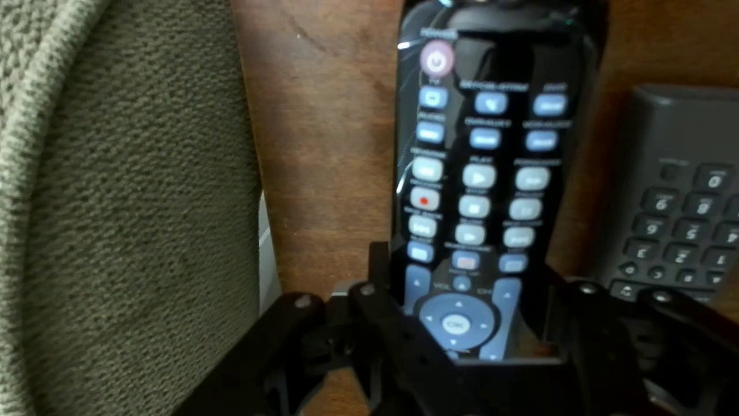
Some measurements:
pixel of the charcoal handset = (x=682, y=226)
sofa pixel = (x=139, y=202)
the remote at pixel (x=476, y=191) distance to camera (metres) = 0.117
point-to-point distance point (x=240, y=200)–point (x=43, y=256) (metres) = 0.089
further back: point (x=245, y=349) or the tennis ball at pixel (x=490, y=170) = not in the image
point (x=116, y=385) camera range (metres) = 0.139
